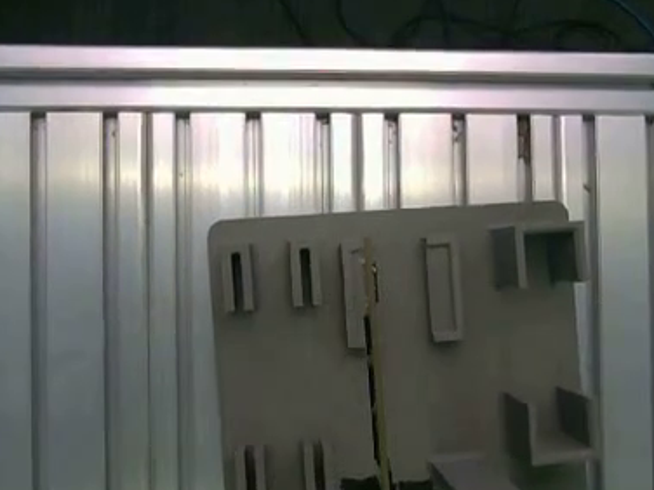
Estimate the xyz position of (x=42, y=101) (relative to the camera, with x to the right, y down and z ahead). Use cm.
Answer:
(-15.8, -8.0, 38.5)

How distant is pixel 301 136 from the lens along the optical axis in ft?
1.299

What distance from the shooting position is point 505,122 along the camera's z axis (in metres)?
0.402

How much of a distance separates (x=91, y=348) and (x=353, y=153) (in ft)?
0.603

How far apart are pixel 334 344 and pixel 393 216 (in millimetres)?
79

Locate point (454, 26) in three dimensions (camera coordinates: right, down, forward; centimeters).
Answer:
(23.3, -39.8, 124.6)

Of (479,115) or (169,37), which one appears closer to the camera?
(479,115)

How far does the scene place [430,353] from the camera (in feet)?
1.271

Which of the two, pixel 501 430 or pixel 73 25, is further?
pixel 73 25

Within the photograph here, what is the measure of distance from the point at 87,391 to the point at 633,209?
33.3cm

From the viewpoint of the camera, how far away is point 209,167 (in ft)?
1.285

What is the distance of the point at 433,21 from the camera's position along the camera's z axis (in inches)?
48.95

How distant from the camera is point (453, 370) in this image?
0.388 m

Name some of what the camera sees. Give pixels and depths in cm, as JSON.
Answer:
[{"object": "ribbed aluminium table", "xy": [53, 343], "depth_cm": 38.3}, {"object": "grey fixture tray", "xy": [486, 343], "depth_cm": 39.0}]

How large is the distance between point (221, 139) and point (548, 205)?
0.192 metres

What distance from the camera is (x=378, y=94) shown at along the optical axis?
39.8 cm

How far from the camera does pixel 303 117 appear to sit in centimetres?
39.6

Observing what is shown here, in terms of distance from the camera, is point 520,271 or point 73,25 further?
point 73,25
